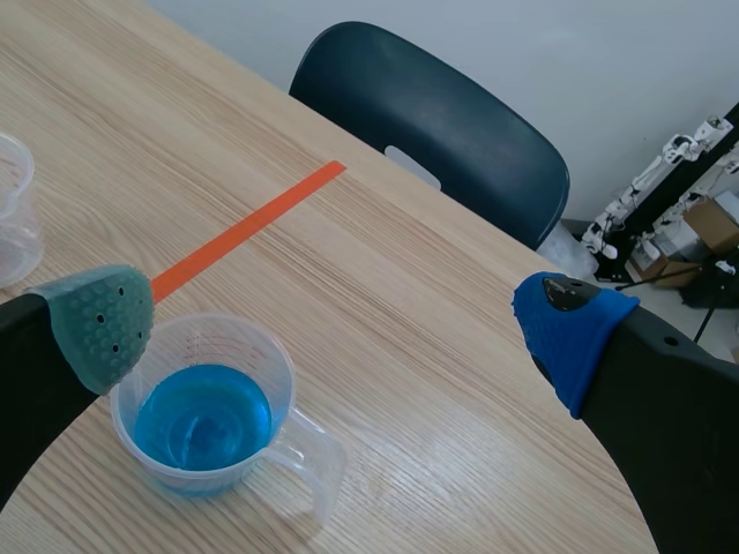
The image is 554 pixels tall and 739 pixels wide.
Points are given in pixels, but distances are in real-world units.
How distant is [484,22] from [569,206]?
0.807 metres

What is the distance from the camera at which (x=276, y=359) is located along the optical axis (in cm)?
27.1

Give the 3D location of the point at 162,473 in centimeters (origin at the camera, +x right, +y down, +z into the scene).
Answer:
(-10.4, 9.7, 21.7)

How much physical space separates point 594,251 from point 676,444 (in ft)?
6.019

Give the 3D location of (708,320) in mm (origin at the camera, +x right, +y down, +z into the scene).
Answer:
(1356, 187, 1824)

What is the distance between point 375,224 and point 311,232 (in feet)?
0.251

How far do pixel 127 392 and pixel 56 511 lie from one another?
8.9 cm

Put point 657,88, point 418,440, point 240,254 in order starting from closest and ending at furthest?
point 418,440, point 240,254, point 657,88

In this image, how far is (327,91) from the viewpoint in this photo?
676mm

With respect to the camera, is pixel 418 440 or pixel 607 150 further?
pixel 607 150

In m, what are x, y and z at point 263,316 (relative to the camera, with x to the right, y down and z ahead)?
(-0.095, 0.035, 0.380)

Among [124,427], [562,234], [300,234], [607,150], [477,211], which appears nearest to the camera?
[124,427]

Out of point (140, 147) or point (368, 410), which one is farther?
point (140, 147)

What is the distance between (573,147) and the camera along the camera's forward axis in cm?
142.6

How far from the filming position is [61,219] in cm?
37.6

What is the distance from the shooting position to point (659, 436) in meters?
0.073

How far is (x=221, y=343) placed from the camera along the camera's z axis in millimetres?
282

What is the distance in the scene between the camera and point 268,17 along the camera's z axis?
104.3cm

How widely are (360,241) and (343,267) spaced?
43mm

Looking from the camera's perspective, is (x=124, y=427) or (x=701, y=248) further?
(x=701, y=248)

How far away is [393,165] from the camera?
0.573 metres

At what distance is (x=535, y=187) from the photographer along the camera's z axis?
0.586 m

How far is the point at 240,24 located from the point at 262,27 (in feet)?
0.165
